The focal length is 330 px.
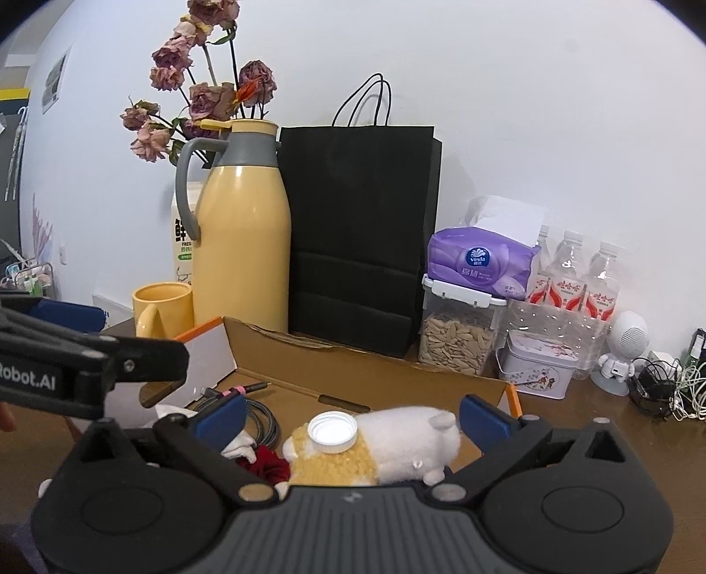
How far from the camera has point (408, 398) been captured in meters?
0.325

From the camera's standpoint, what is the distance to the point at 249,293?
399 mm

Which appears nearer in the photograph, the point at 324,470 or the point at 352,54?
the point at 324,470

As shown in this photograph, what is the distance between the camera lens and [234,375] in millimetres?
376

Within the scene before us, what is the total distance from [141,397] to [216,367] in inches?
4.24

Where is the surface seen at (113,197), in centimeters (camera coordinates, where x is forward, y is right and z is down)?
(81.1, -79.1, -39.9)

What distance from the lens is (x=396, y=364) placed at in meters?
0.316

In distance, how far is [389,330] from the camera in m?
0.471

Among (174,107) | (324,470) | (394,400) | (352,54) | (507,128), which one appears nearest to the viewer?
(324,470)

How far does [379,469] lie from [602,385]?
1.497 feet

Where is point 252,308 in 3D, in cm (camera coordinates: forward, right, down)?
(40.6, -13.0, -1.3)

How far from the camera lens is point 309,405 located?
342 millimetres

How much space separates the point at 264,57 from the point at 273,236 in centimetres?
46.6

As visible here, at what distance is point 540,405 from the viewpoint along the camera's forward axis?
375 millimetres

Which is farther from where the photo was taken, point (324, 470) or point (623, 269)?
point (623, 269)

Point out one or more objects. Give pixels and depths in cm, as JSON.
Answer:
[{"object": "white bottle cap", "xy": [332, 432], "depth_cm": 19.0}, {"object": "plush", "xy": [397, 446], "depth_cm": 19.5}]

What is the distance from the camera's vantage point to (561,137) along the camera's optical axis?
38.4 centimetres

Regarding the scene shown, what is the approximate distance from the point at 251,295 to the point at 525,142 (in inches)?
18.52
